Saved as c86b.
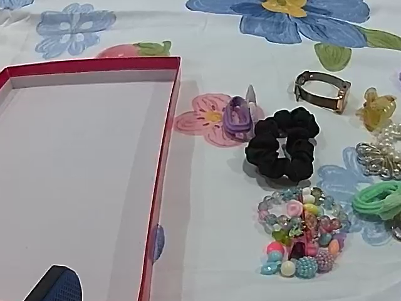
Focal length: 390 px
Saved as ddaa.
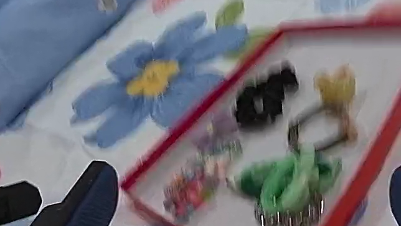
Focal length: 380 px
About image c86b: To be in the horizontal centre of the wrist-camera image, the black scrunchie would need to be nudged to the left.
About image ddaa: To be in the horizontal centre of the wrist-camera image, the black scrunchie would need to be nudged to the left.
